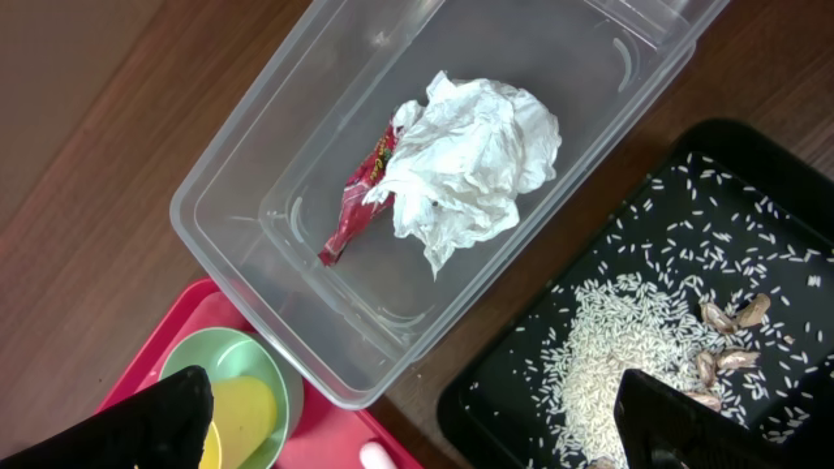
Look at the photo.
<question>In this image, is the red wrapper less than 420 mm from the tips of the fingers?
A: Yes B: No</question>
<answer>A</answer>
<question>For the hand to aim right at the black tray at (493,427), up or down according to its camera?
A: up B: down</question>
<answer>B</answer>
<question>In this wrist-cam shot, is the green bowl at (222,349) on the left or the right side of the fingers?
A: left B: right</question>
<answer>A</answer>
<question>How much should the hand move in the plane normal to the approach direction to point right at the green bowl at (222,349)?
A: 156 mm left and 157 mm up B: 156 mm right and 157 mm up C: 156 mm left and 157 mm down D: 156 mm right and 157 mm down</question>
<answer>C</answer>
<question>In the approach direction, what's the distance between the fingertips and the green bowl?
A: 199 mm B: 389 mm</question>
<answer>A</answer>
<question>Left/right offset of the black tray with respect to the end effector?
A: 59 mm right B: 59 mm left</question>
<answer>A</answer>
